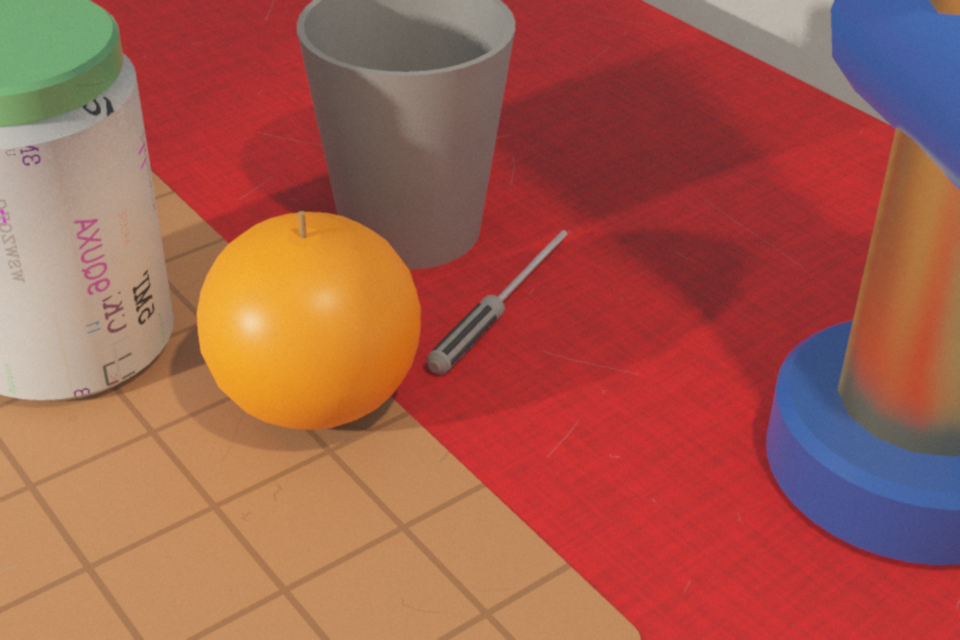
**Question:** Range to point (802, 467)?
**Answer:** About 49.6 cm

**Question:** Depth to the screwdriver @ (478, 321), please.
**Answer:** About 57.9 cm

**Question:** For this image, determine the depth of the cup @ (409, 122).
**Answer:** About 56.6 cm

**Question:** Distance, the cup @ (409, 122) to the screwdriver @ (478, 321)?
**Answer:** About 8.6 cm

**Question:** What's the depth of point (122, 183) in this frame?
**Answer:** About 51.1 cm

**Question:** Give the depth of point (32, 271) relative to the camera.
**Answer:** About 50.6 cm

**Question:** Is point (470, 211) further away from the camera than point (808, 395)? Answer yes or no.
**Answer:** Yes

